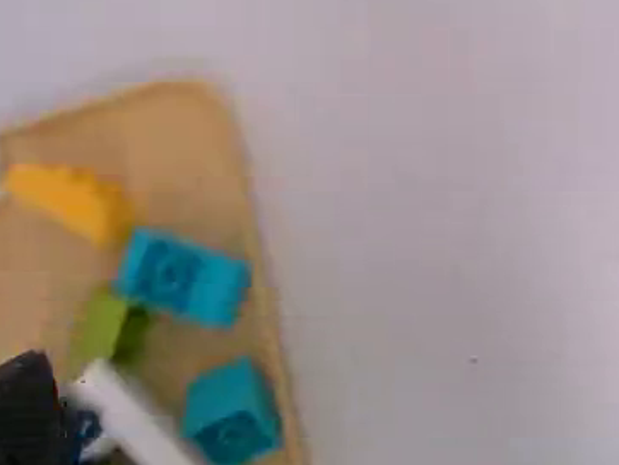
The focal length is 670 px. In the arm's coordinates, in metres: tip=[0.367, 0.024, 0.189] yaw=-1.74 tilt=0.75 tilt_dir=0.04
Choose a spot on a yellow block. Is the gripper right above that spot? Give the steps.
Yellow block: at (74, 202)
Where the gripper would land: (479, 347)
Gap right in the picture ≈ -0.184 m
Gap up in the picture ≈ 0.067 m
Picture right, in the arm's axes = (cos(yaw), sin(yaw)) = (cos(-1.74), sin(-1.74)) = (-0.168, -0.986)
Picture up, in the arm's axes = (-sin(yaw), cos(yaw)) = (0.986, -0.168)
Move = gap right · picture right + gap up · picture up = -0.184 · (-0.168, -0.986) + 0.067 · (0.986, -0.168) = (0.097, 0.170) m
New position = tip + move = (0.367, 0.024) + (0.097, 0.170) = (0.464, 0.194) m
Distance to move = √(0.097² + 0.170²) = 0.196 m
Lined up (within 0.02 m)? 0.196 ≥ 0.02, so no
